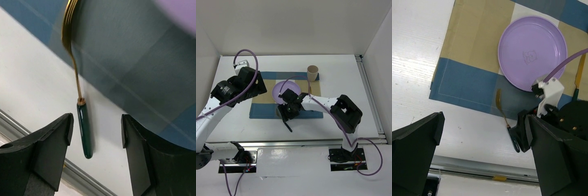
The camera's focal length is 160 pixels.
1. Quick check: how far is the point at (130, 62) from the fork at (83, 126)? I need it in centimetres. A rough figure will do. Spell it out.
Nine centimetres
2. Quick check: how far is the point at (122, 185) from the point at (126, 40)? I need it in centimetres. A rough figure will do. Spell it out.
Nineteen centimetres
3. Quick check: how far is the point at (6, 138) from the point at (127, 185)? I need it in centimetres. A rough figure will do. Spell it out.
Twenty centimetres
4. Quick check: how far is the point at (55, 17) from the point at (125, 53)? I need it in centimetres. A rough figure will do. Spell it out.
Seven centimetres
5. How far from the camera would you say the point at (127, 185) is? I need it in centimetres. A rough figure will do. Spell it out.
Twenty-two centimetres
6. In this picture, how far from the camera is the fork at (83, 126)? I need it in centimetres. A rough figure will do. Spell it out.
Eighteen centimetres
